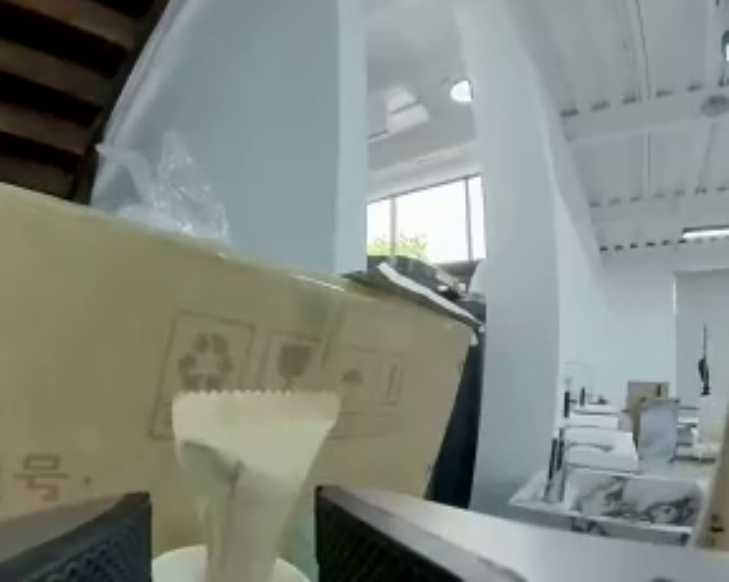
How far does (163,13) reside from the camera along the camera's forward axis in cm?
119.0

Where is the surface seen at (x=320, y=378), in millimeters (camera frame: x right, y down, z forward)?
(-28, 59, 256)

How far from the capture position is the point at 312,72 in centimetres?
80.1

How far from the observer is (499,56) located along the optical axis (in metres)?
1.520

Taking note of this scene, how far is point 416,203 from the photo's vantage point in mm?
3607

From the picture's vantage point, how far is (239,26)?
105.5cm

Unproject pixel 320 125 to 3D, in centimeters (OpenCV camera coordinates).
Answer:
(-7.7, -34.0, 76.0)

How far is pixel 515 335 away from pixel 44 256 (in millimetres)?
1383

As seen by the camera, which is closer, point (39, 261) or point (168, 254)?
point (39, 261)

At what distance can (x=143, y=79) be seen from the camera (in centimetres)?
154.1

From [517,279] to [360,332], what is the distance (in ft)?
3.955

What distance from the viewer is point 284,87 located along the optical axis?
85.0 centimetres

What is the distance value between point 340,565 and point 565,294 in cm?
144.2

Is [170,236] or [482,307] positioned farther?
[482,307]

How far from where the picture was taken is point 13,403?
0.114 meters

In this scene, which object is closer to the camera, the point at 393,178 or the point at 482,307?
the point at 482,307

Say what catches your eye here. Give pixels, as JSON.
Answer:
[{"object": "tan paper wrapper", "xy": [249, 504]}]

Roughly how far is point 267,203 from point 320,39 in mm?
409
